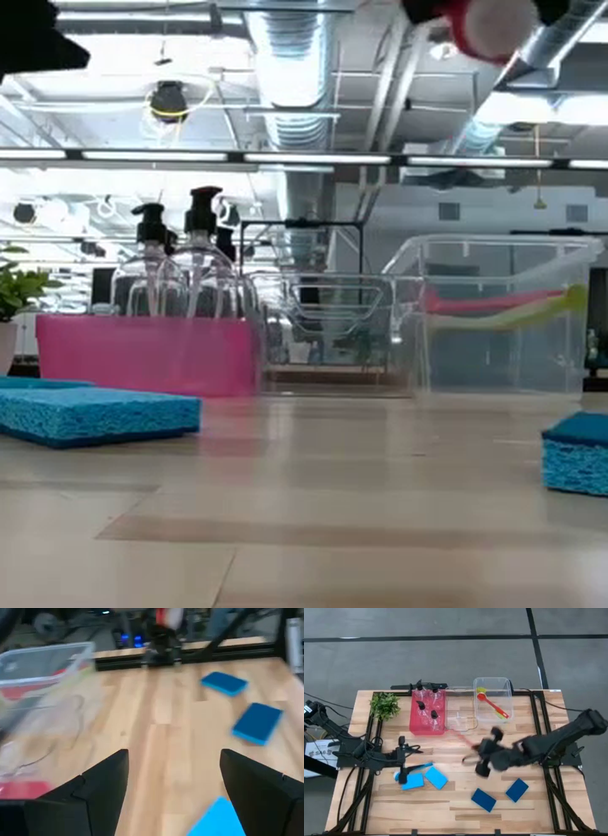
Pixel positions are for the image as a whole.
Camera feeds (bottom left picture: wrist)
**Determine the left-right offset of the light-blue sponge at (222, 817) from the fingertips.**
right by 75 millimetres

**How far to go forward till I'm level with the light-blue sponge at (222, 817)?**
112 millimetres

